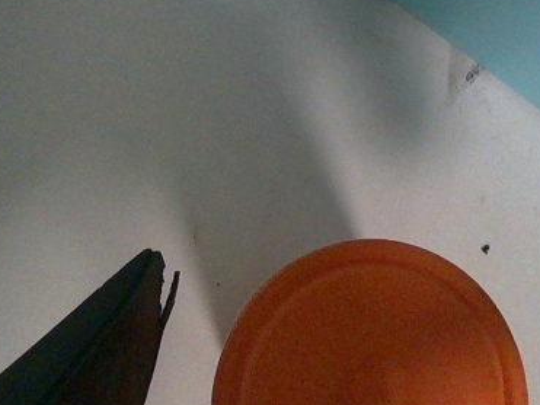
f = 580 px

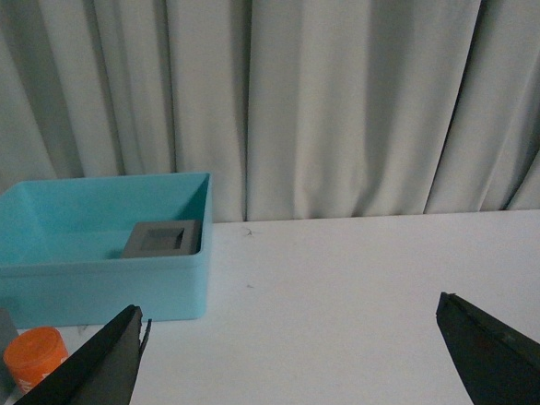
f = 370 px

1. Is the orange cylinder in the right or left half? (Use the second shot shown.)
left
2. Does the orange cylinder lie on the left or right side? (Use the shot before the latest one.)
right
